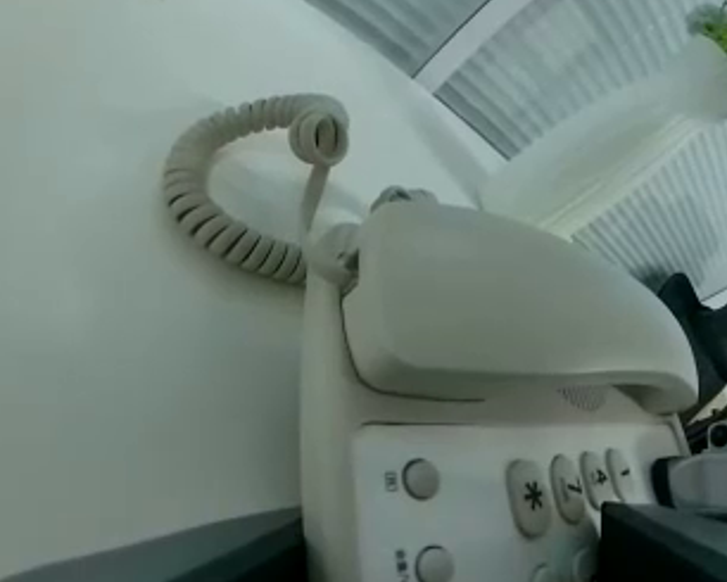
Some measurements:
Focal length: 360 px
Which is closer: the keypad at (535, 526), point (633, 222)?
The keypad at (535, 526)

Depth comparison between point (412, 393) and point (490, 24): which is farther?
Point (490, 24)

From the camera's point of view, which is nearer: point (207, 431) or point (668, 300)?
Point (207, 431)

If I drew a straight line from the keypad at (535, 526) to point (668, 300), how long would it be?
0.902 metres

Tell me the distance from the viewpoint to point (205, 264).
0.135 metres

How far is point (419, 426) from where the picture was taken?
0.095 metres

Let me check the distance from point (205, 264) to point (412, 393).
0.089 metres

